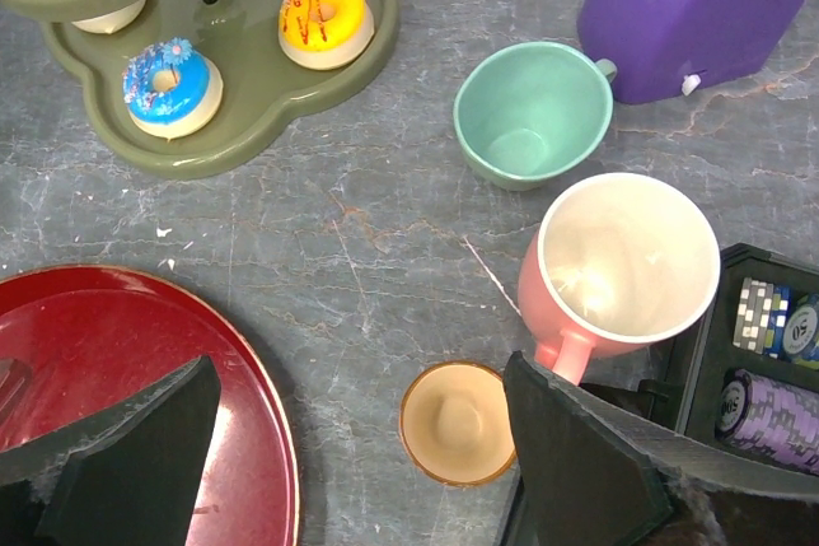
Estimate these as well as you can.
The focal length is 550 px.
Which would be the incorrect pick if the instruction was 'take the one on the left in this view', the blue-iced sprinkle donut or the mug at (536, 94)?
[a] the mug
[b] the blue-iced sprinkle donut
[a] the mug
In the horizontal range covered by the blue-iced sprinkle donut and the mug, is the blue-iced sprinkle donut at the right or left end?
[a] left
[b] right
[a] left
